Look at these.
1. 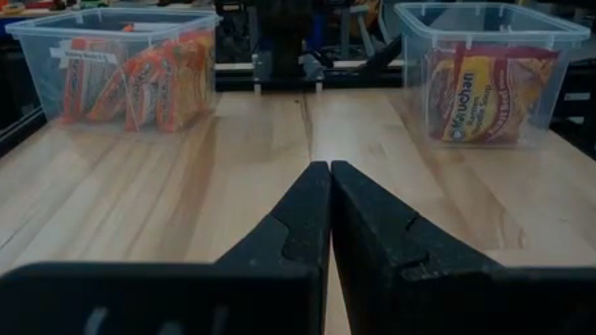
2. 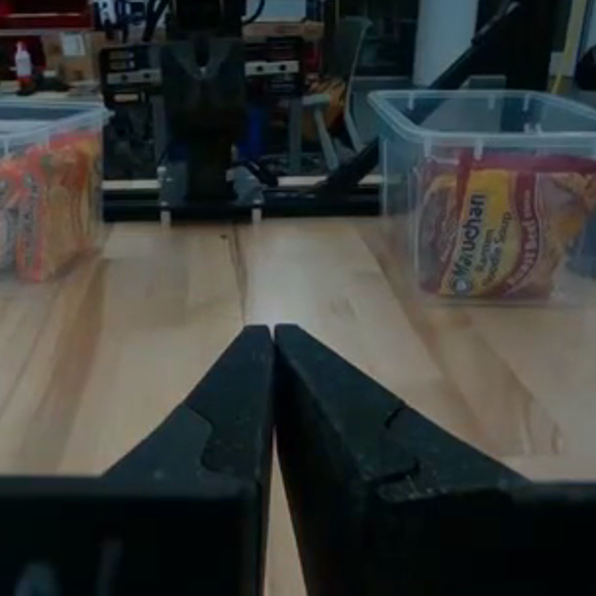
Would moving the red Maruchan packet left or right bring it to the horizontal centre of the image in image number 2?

Left.

